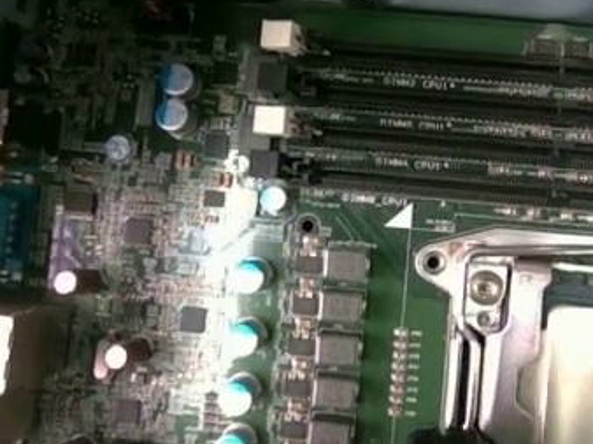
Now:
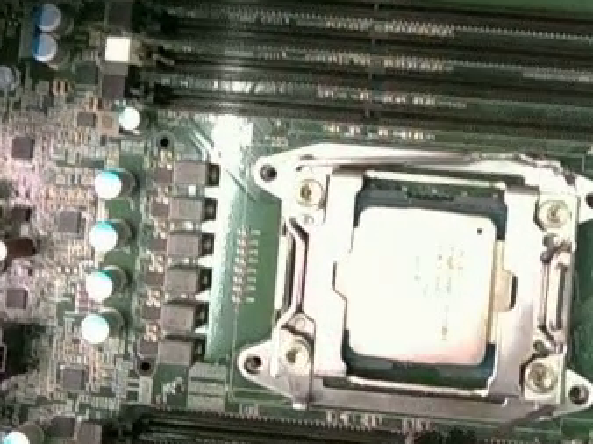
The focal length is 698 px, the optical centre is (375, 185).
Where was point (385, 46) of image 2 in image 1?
[570, 116]
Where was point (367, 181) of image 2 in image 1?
[554, 274]
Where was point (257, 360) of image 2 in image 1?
out of view
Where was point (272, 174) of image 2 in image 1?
[437, 264]
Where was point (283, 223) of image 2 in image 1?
[452, 323]
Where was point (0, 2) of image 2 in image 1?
[115, 61]
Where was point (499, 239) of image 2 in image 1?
out of view
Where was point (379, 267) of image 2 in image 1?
[573, 378]
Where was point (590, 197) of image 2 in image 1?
out of view
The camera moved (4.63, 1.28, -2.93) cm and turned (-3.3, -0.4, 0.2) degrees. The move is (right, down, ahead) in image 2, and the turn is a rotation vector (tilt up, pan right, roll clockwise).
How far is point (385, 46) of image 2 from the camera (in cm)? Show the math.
Same point in image 1: (570, 116)
Lens distortion: small
Corrected for the turn = (570, 116) rotated by (3.3, 0.4, -0.2) degrees = (576, 74)
Disparity in x = 576 - 385 = 191 px
Pixels from centre = 576 - 375 = 201 px
Depth = (focal length · move right - pixels from centre · move ahead) / disparity = (698 · 4.63 - 201 · (-2.93)) / 191 = (3231.74 - (-588.93)) / 191 = 3820.67 / 191 = 20.0 cm
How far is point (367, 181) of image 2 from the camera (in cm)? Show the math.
Same point in image 1: (554, 274)
Lens distortion: small
Corrected for the turn = (554, 274) rotated by (3.3, 0.4, -0.2) degrees = (558, 233)
Disparity in x = 558 - 367 = 191 px
Pixels from centre = 558 - 375 = 183 px
Depth = (focal length · move right - pixels from centre · move ahead) / disparity = (698 · 4.63 - 183 · (-2.93)) / 191 = (3231.74 - (-536.19)) / 191 = 3767.93 / 191 = 19.7 cm
